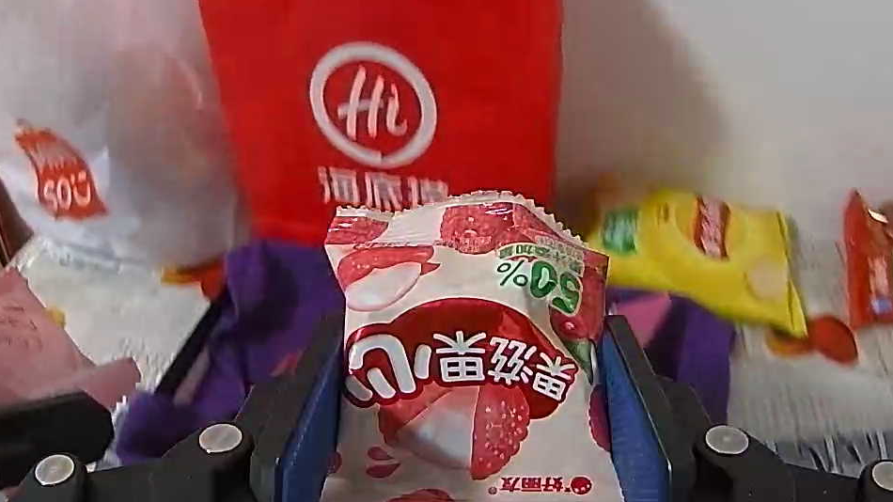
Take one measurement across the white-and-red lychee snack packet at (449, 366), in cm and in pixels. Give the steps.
Real span: about 4.6 cm
Edge pixels: (346, 366), (596, 366)
Apparent span = 596 - 346 = 250 px
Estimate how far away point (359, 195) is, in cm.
39.3
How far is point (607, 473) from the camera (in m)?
0.092
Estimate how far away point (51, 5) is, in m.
0.300
